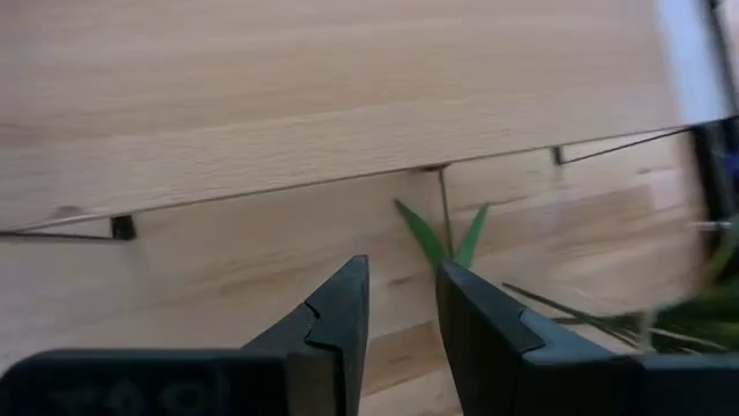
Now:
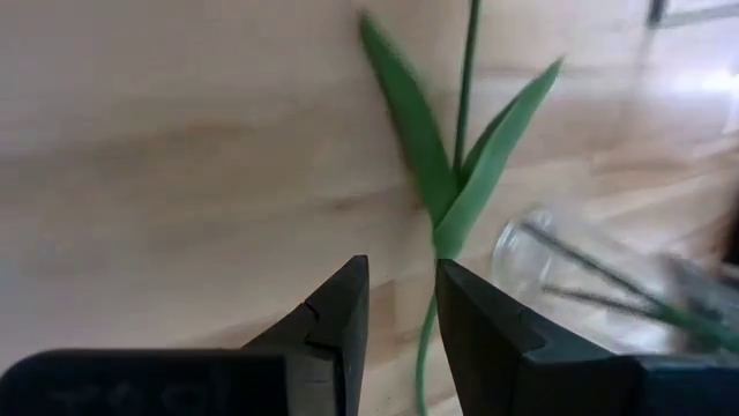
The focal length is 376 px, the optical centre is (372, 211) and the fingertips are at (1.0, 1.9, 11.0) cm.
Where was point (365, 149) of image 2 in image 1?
[405, 254]
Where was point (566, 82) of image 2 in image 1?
[512, 204]
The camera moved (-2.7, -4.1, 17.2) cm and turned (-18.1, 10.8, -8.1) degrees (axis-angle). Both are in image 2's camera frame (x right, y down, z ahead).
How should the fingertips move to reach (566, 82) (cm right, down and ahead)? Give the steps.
Same point in image 1: (512, 204)
Lens distortion: small
Corrected for the turn = (512, 204) rotated by (18.1, -10.8, 8.1) degrees = (448, 99)
Disparity in x = 448 - 566 = -118 px
Pixels from centre = 448 - 372 = 76 px
Depth = (focal length · move right - pixels from centre · move ahead) / disparity = (376 · (-2.7) - 76 · 17.2) / (-118) = (-1015.2 - 1307.2) / (-118) = -2322.4 / (-118) = 19.7 cm
Right of the camera = (x - centre x) · depth / focal length = (566 - 372) · 19.7 / 376 = 10.2 cm
Down from the camera = (y - centre y) · depth / focal length = (82 - 211) · 19.7 / 376 = -6.8 cm
Offset = (right, down, depth) - fingertips = (10.2, -6.8, 19.7) - (1.0, 1.9, 11.0) = (9.2, -8.7, 8.7) cm
Would the fingertips close on that exact spot? no
